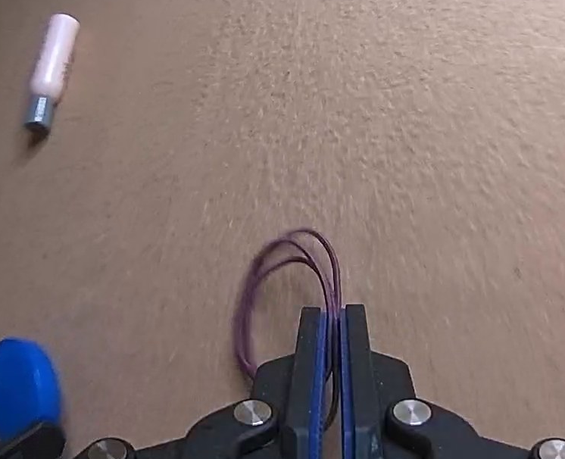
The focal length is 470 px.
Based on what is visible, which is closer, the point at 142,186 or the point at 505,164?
the point at 505,164

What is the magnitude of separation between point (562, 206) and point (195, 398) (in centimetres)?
14.1

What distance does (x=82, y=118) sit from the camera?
0.734 feet

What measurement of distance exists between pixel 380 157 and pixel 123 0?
0.190m

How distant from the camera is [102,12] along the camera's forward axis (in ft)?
0.812

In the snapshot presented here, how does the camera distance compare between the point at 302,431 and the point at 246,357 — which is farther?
the point at 246,357

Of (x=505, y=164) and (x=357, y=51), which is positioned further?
(x=357, y=51)

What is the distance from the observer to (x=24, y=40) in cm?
28.2

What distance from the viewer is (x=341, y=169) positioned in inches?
6.31

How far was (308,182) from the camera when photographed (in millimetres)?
164

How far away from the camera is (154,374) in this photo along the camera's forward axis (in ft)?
0.553

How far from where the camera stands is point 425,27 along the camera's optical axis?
0.162m

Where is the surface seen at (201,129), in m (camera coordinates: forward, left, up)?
(0.189, 0.034, 0.041)

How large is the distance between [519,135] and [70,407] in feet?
0.686

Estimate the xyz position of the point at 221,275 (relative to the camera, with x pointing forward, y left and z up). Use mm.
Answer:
(168, 22, -17)

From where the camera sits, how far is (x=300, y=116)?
172 millimetres

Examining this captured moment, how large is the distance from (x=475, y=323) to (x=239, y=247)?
0.085 meters
